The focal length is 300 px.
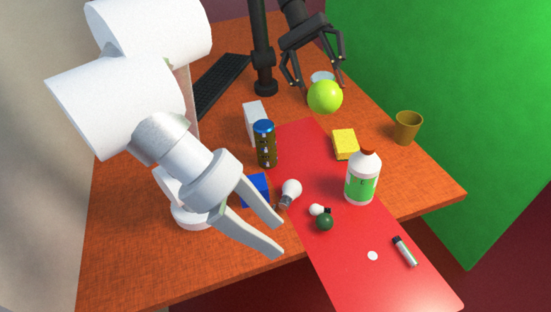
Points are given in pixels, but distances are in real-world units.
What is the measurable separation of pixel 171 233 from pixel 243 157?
27.5 centimetres

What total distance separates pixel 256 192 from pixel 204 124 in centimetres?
57.5

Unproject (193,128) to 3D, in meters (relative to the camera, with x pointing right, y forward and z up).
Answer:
(-0.133, 0.489, 0.045)

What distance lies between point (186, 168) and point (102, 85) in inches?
4.68

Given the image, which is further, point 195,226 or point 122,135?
point 195,226

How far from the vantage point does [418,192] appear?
0.71m

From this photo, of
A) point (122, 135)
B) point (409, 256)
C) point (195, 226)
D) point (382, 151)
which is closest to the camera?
point (122, 135)

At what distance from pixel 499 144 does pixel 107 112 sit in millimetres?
1024

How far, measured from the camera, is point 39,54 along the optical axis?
729 mm

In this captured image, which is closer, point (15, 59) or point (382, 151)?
point (15, 59)

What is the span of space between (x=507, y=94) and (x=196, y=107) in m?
0.91

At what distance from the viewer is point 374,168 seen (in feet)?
2.03

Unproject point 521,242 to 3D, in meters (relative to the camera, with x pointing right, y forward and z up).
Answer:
(1.023, 1.253, -0.360)

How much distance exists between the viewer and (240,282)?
1212 millimetres

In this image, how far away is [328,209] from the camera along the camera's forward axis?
67.3cm

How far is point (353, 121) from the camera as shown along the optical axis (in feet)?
3.00

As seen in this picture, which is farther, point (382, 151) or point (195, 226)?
point (382, 151)

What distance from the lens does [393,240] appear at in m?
0.62

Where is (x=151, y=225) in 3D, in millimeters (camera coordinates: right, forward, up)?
(-287, 699, -161)

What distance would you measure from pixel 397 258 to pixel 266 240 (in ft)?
1.16

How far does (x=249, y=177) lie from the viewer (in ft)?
2.33

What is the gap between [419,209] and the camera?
0.68 m

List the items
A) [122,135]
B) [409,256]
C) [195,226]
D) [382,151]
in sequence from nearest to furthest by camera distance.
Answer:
1. [122,135]
2. [409,256]
3. [195,226]
4. [382,151]
